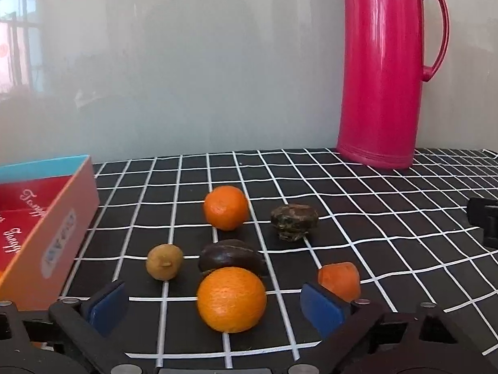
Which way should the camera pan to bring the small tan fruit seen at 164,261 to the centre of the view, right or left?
left
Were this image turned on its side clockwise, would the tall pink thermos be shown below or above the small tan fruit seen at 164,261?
below
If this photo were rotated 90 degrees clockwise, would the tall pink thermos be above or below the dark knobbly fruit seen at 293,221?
below
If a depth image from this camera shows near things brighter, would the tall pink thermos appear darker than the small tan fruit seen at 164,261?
yes
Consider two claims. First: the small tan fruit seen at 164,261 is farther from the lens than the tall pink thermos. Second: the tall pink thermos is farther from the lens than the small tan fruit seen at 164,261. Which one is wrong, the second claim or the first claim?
the first claim
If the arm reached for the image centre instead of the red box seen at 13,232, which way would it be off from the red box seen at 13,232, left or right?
right
